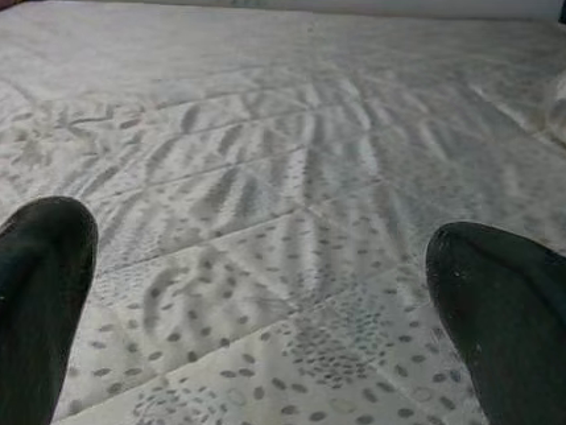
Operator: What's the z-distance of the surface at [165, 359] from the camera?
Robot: Roughly 11.8 in
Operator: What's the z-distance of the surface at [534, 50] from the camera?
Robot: Roughly 40.8 in
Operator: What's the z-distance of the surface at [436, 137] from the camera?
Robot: Roughly 25.0 in
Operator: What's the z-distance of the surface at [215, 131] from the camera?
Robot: Roughly 23.8 in
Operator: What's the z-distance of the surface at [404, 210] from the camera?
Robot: Roughly 18.7 in
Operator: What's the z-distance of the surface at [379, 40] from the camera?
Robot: Roughly 42.1 in
